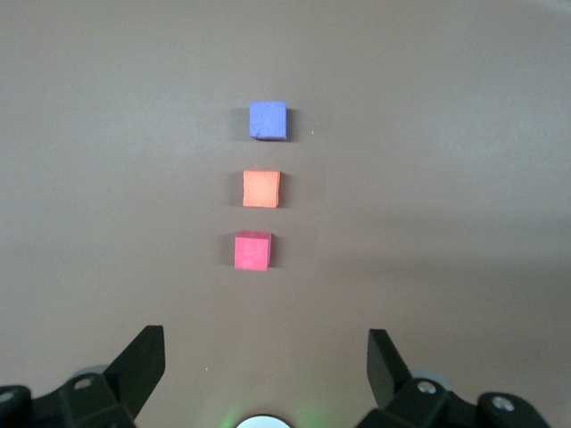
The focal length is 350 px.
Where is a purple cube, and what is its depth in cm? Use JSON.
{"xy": [268, 115], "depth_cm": 58.7}
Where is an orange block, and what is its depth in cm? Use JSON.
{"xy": [260, 183], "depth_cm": 60.2}
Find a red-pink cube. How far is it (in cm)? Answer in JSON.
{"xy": [252, 245], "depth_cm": 62.3}
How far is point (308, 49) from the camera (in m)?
0.622
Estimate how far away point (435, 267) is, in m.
0.676
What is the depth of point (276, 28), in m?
0.619
